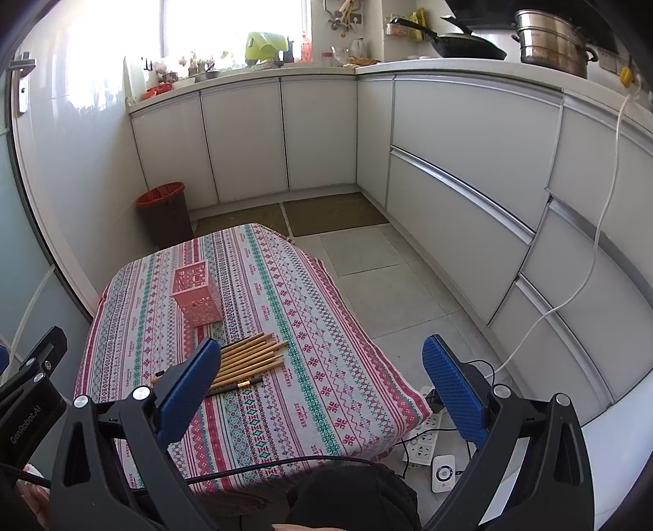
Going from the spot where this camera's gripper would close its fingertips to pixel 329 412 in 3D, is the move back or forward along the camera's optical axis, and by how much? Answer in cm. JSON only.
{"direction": "forward", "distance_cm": 19.2}

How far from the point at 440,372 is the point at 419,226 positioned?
89.7cm

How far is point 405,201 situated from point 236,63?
1.477 meters

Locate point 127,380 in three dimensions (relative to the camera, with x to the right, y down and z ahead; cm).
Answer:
(-36.9, 20.8, 33.4)

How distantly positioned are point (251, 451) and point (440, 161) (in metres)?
0.859

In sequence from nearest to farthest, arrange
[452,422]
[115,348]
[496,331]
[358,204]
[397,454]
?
[115,348] < [397,454] < [452,422] < [496,331] < [358,204]

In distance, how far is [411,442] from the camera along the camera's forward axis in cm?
44.7

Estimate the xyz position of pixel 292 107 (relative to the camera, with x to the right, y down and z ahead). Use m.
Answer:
(-0.151, -0.807, 1.060)

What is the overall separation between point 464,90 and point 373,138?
63.8 centimetres

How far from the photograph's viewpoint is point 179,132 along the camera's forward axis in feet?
3.171

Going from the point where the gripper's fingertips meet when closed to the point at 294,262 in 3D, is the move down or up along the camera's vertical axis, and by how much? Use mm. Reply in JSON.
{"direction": "up", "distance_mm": 53}

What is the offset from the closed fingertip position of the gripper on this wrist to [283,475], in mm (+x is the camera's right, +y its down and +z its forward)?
(-52, 234, 119)

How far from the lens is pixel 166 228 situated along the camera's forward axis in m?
1.012

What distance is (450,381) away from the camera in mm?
81

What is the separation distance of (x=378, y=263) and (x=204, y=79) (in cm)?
145.3

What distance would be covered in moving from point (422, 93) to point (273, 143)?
2.574ft

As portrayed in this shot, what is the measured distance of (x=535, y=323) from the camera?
0.411 metres

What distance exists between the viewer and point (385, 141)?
0.979 metres

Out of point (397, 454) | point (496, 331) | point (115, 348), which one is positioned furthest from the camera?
point (496, 331)

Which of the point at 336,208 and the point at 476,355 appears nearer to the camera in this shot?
the point at 476,355

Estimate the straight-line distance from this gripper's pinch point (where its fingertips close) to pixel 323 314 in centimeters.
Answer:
33.9

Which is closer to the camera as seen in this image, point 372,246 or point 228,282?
point 228,282

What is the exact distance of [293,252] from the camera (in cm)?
62.2

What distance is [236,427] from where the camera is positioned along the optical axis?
29.8cm

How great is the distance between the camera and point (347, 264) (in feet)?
3.238

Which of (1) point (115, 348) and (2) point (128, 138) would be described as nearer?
(1) point (115, 348)

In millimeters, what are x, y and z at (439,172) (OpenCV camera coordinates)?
(374, -310, 701)
